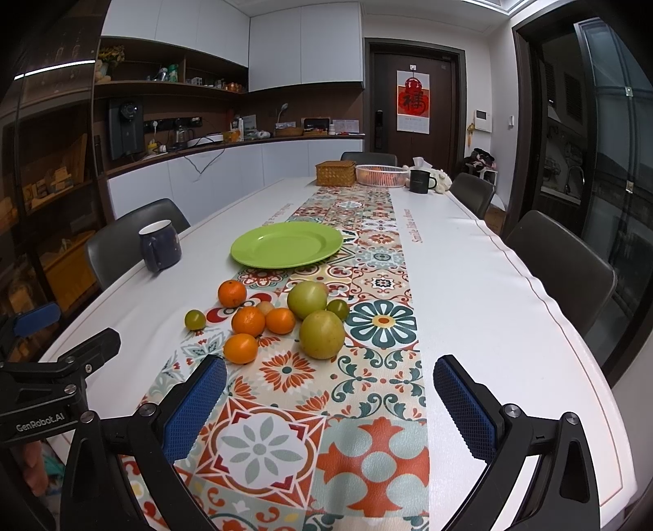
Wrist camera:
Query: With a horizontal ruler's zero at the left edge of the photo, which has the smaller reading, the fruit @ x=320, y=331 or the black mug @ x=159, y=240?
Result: The black mug
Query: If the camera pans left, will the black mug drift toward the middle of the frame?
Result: Yes
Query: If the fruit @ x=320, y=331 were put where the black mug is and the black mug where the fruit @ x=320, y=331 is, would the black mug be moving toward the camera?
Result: Yes
